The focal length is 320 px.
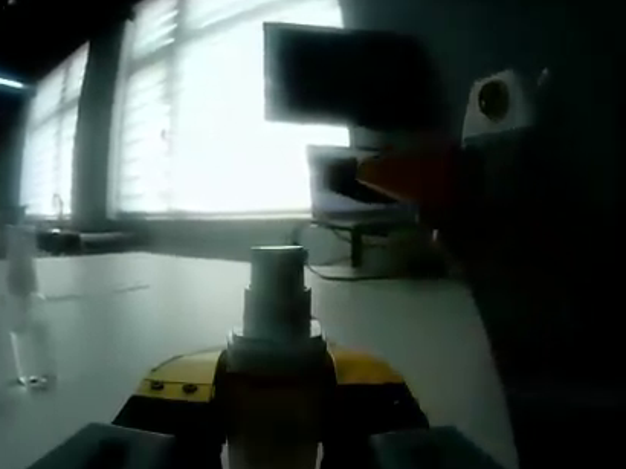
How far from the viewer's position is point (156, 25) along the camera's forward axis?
1.773 m

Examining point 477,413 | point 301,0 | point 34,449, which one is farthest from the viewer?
point 301,0

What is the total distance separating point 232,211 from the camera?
157.9 cm

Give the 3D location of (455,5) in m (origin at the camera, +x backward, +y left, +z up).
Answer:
(-0.973, -0.637, 0.893)

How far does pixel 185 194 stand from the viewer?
5.541 ft

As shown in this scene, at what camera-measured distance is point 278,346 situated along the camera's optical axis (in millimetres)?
91

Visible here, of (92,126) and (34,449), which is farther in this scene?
(92,126)

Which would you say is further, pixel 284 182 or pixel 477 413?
pixel 284 182

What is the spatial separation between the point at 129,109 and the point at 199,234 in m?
1.138

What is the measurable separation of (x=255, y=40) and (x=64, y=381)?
1744 mm

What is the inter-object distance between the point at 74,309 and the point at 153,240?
1552 millimetres

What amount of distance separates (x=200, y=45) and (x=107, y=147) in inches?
41.17

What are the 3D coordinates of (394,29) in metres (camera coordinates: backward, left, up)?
(-1.093, -0.371, 0.809)

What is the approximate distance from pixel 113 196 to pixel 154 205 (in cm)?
47.0

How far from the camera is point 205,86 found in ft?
5.303

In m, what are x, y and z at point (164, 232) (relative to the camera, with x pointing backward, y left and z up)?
(-1.742, 0.863, 0.004)

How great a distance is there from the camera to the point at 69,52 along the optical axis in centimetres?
228.8

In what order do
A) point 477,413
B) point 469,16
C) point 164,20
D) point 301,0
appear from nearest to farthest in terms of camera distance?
point 477,413, point 469,16, point 301,0, point 164,20

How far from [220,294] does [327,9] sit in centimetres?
146.4

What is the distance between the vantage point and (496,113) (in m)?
0.176

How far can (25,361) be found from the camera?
14.5cm

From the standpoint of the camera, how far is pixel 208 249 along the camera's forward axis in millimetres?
1614

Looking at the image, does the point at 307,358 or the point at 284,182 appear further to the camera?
the point at 284,182
